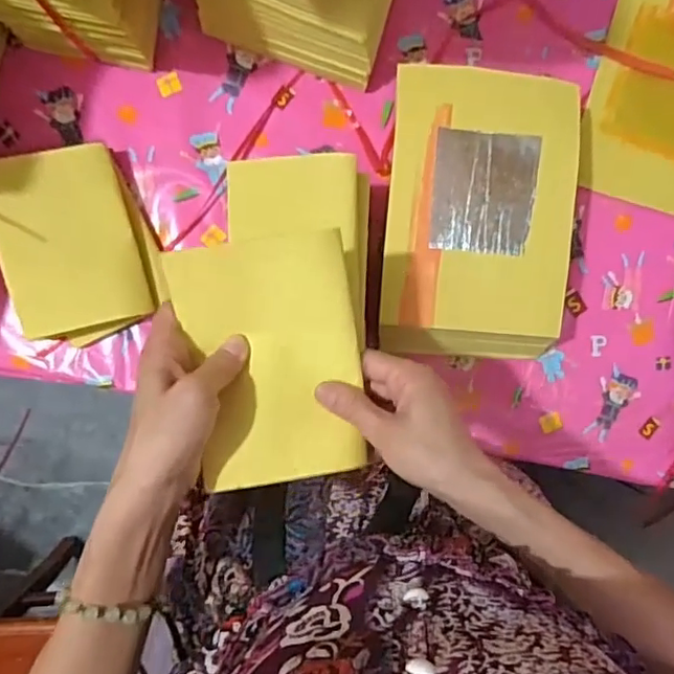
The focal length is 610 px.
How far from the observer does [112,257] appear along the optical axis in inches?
22.81

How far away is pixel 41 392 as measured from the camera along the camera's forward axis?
4.568ft

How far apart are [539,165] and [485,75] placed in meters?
0.090

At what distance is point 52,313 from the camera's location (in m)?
0.576

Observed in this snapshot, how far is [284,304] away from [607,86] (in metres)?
0.428

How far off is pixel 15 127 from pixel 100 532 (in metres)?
0.433

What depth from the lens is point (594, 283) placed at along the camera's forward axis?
0.610 metres

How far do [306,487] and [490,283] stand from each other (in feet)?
0.773

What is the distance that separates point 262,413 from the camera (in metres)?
0.411

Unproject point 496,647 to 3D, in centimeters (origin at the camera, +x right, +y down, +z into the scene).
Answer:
(7.3, 14.2, 26.5)

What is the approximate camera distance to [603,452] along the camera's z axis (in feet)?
2.005

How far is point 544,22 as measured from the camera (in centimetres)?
60.1

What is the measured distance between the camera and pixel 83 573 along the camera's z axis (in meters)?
0.352

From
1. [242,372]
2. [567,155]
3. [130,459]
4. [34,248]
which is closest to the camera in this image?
[130,459]

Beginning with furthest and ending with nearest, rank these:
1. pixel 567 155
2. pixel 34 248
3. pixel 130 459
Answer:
pixel 34 248 → pixel 567 155 → pixel 130 459

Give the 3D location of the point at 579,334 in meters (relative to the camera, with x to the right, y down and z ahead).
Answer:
(0.253, -0.002, 0.613)

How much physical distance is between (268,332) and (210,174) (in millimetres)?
262

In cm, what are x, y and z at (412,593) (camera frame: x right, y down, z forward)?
(3.9, 13.1, 30.0)

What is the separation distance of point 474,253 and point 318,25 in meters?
0.234

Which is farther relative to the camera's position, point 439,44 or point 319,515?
point 439,44

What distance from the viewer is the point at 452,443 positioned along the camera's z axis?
37.2 cm

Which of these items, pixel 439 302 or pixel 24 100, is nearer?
pixel 439 302

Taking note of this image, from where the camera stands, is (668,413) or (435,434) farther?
(668,413)
